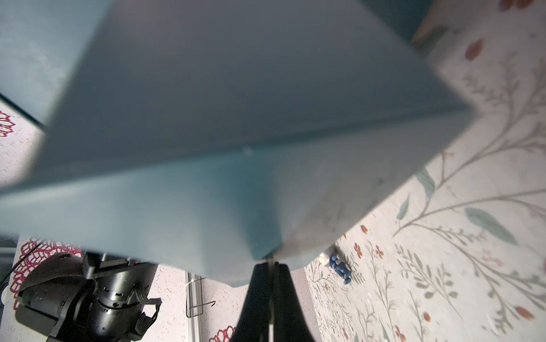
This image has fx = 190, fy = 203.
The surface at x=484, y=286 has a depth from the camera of 0.110 m.
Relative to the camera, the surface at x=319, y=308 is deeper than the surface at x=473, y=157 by 0.402 m.
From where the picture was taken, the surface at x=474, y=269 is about 0.114 m away.
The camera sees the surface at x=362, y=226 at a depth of 0.224 m.
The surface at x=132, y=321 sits 0.245 m from the camera.
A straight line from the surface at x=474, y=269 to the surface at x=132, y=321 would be 0.352 m long.
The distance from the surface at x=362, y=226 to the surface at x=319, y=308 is 0.400 m.
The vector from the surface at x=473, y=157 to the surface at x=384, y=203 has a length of 0.084 m.
